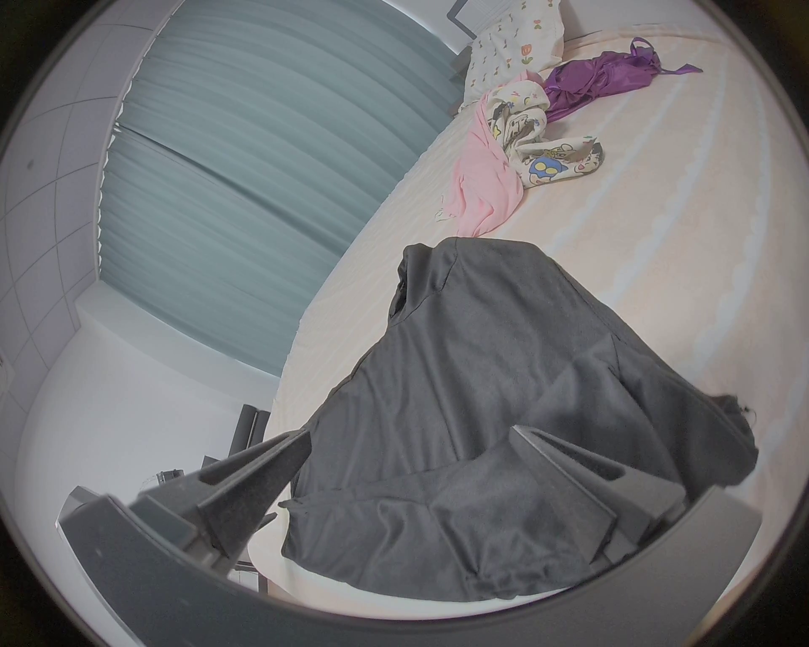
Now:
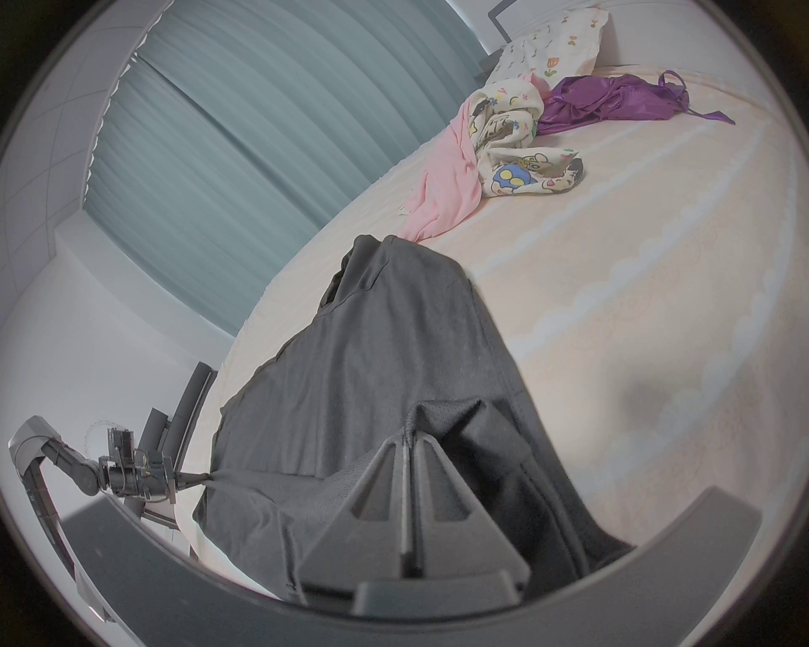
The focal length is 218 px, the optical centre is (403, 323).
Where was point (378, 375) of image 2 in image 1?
[493, 353]
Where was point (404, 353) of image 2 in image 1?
[513, 328]
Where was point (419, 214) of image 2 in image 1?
[469, 215]
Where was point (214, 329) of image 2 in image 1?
[252, 371]
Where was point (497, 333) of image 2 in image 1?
[587, 292]
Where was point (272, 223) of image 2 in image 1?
[292, 259]
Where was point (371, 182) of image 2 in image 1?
[380, 201]
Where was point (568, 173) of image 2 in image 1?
[593, 156]
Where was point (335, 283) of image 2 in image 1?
[401, 292]
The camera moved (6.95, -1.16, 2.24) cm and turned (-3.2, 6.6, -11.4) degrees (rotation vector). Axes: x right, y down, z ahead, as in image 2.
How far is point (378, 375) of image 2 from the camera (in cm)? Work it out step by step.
In image 1: (493, 353)
Lens distortion: small
With the camera's turn undone = (493, 353) rotated by (3.2, -6.6, 11.4) degrees = (458, 354)
Disparity in x = 458 - 378 = 80 px
Pixels from centre = 458 - 403 = 55 px
Depth = (focal length * move right - pixels from centre * move ahead) / disparity = (218 * 6.95 - 55 * 2.24) / 80 = (1515.1 - 123.2) / 80 = 1391.9 / 80 = 17.4 cm
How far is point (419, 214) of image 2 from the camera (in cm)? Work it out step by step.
In image 1: (469, 215)
Lens distortion: too large to triangulate
Depth: about 25.5 cm
